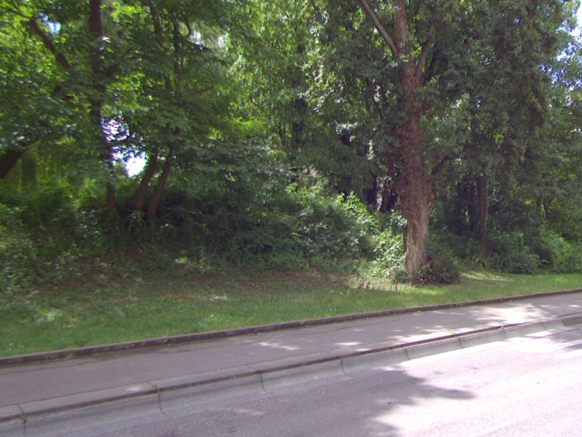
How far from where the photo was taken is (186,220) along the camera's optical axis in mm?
14576

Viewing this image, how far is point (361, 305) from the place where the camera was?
30.0 feet

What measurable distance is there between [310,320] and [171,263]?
563 centimetres

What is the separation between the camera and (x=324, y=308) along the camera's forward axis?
355 inches

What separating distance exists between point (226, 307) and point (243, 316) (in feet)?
3.84

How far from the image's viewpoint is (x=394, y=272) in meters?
13.9

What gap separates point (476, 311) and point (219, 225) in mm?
7748

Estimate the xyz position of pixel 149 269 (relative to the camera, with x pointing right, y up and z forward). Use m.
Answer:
(-3.01, -1.06, 12.44)

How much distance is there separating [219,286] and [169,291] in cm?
110

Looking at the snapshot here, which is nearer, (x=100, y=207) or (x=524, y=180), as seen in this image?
(x=100, y=207)

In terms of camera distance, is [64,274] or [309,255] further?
[309,255]

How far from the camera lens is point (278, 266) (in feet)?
44.1

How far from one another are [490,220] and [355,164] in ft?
19.3

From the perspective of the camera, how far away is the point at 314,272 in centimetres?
1353

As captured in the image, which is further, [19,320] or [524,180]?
[524,180]

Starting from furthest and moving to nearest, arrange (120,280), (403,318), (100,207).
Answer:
(100,207)
(120,280)
(403,318)

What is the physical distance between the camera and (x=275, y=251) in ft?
47.1

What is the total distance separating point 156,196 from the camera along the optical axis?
14588 mm

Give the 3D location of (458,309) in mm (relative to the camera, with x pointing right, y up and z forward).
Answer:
(2980, -1553, 9310)

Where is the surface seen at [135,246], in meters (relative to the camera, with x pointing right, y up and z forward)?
(-3.53, -0.62, 13.29)

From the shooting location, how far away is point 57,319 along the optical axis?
9.26m

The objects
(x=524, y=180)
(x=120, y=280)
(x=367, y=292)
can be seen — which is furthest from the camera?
(x=524, y=180)

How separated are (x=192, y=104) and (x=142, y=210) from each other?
3555 mm
